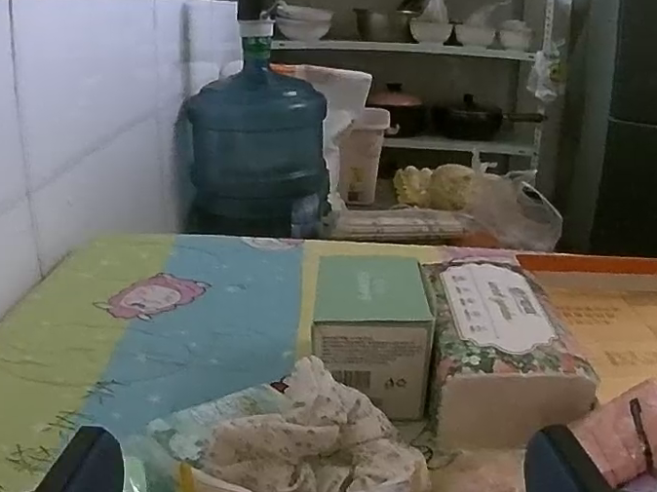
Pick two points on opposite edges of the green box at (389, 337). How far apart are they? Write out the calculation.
Actual span ≈ 6.5 cm
Endpoints: (312, 330), (432, 342)
Span in pixels = √((432 − 312)² + (342 − 330)²) = 121 px
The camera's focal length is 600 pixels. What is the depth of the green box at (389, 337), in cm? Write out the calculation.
Distance from the camera = focal length × actual span / span in pixels = 600 × 6.5 / 121 = 32.2 cm
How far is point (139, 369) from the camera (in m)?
0.384
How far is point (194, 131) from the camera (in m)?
1.086
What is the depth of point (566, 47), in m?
2.148
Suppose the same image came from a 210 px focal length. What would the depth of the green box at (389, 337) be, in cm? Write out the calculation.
Distance from the camera = focal length × actual span / span in pixels = 210 × 6.5 / 121 = 11.3 cm
